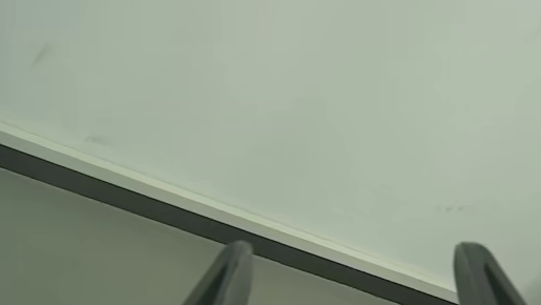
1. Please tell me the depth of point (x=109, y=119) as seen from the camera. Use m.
0.690m
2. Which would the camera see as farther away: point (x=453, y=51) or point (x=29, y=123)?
point (x=29, y=123)
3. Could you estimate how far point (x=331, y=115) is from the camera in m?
0.647m
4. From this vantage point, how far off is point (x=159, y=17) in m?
0.622m
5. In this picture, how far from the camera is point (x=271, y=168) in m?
0.694m
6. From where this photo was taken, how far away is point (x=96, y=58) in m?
0.654m
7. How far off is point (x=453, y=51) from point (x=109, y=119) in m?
0.431m
